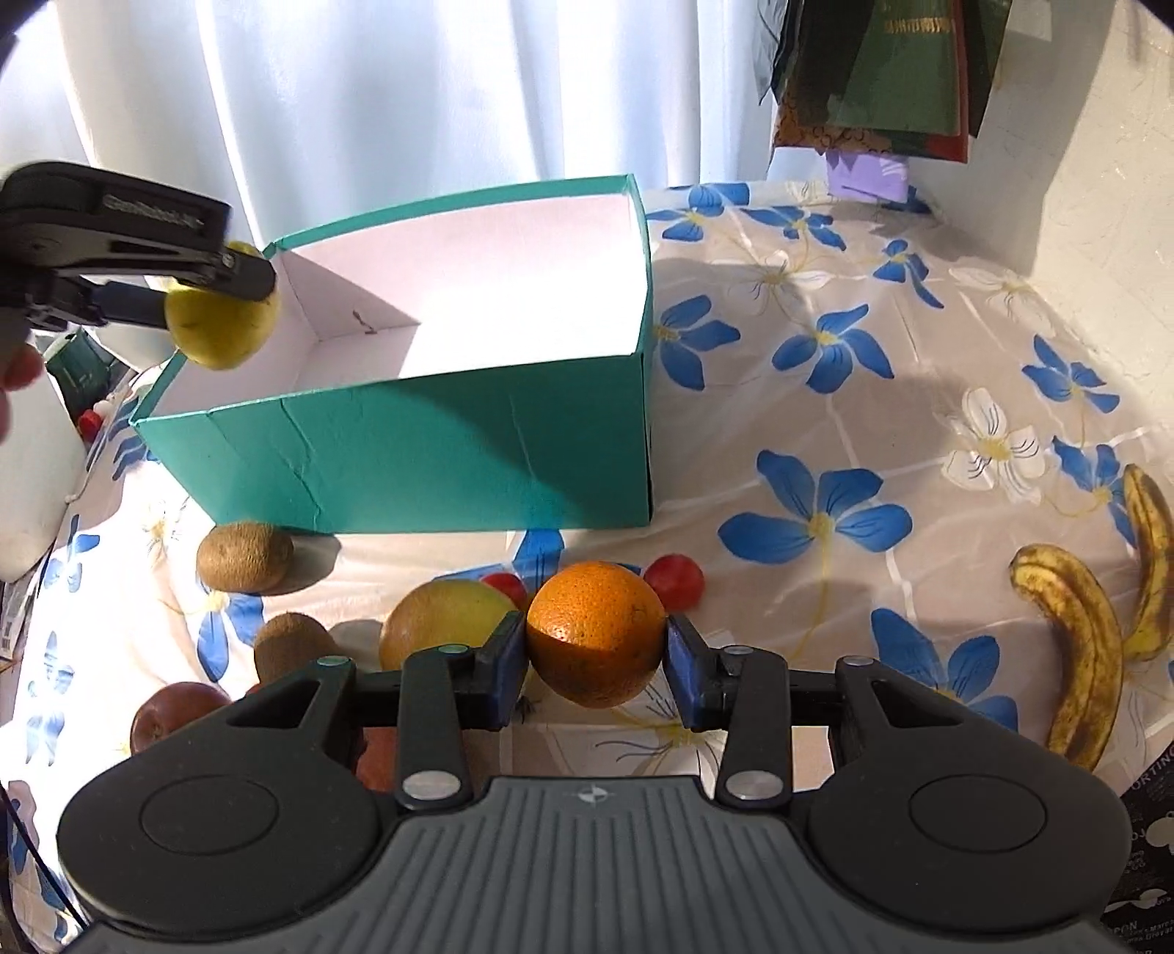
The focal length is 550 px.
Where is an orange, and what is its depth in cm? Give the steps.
Location: (596, 621)
Edges: (559, 693), (630, 572)
Size in pixels = sqrt((630 - 559)^2 + (693 - 572)^2) = 140 px
True size ≈ 3.2 cm
Depth = focal length * true size / size in pixels = 550 * 3.2 / 140 = 12.6 cm
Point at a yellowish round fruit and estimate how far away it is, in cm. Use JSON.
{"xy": [218, 329], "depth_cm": 18.7}
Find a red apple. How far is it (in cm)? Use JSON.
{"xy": [177, 704], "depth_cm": 17.9}
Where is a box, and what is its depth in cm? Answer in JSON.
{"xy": [328, 435], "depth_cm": 22.4}
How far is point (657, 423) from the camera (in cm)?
31.8
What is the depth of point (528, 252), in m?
0.36
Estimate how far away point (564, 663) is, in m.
0.12
